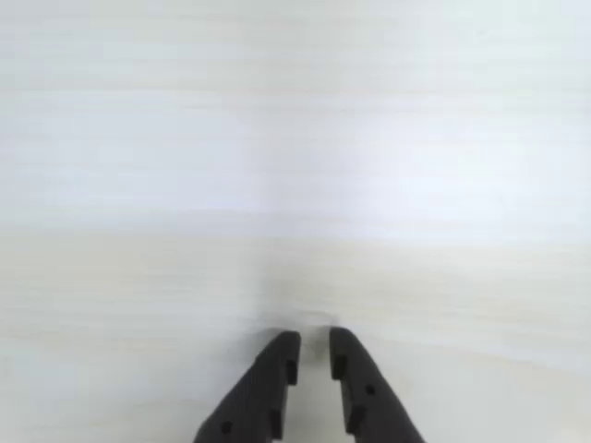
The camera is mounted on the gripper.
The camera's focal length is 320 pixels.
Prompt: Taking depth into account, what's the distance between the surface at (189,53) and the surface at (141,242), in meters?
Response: I get 0.077 meters.

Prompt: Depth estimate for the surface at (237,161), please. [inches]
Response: The camera is 4.9 inches from the surface at (237,161).

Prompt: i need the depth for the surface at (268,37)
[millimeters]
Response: Roughly 123 millimeters from the viewpoint.

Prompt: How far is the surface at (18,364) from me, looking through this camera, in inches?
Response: Estimated at 5.4 inches.

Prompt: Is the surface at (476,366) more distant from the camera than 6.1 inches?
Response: no

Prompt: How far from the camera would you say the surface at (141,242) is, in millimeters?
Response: The surface at (141,242) sits about 130 millimeters away.

